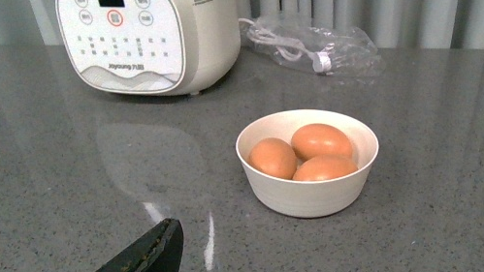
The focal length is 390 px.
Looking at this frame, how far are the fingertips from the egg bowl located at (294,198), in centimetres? 18.6 cm
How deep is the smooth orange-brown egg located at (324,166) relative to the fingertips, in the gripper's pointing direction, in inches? 6.6 in
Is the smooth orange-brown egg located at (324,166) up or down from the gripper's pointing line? down
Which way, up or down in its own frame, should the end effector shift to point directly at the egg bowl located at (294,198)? down
